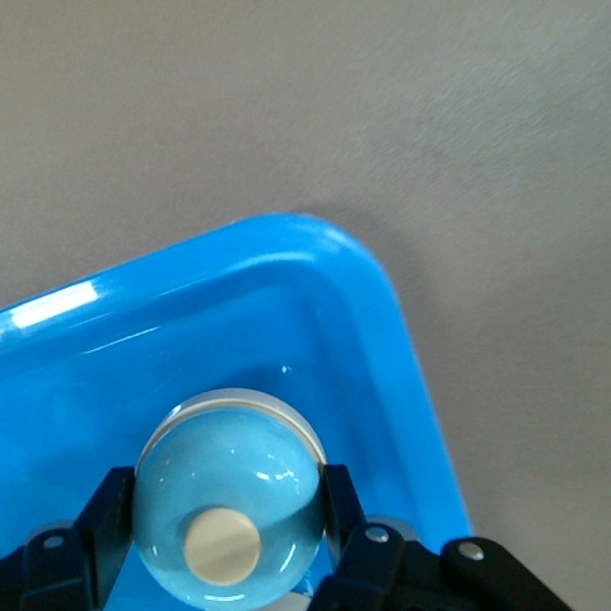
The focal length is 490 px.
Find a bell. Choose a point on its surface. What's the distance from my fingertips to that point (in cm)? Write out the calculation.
Where the fingertips would meet: pixel (227, 486), depth: about 16.4 cm
Bell: pixel (222, 498), depth: about 12.9 cm
Forward = object depth - fingertip depth = 12.9 - 16.4 = -3.5 cm
Right of the fingertips: about 0.1 cm
Down from the fingertips: about -1.0 cm
Straight-line distance = sqrt(forward^2 + right^2 + down^2) = sqrt((-3.5)^2 + 0.1^2 + (-1.0)^2) = 3.6 cm
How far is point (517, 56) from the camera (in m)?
0.164
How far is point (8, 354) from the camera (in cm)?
15.7
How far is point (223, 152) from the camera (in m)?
0.176
